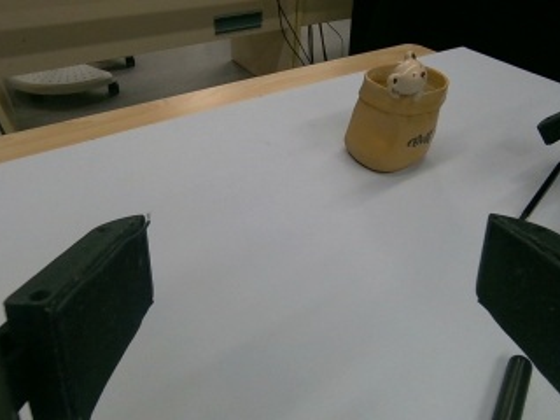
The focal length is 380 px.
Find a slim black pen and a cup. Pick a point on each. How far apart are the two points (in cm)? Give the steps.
Slim black pen: at (559, 165), depth ≈ 37.3 cm
Cup: at (391, 128), depth ≈ 32.8 cm
Offset across the image ≈ 18.3 cm
Depth offset = 37.3 - 32.8 = 4.5 cm
Total distance = √(offset across the image² + depth offset²) = √(18.3² + 4.5²) = 18.8 cm
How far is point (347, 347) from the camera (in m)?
0.22
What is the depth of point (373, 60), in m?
0.62
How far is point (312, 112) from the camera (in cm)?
44.6
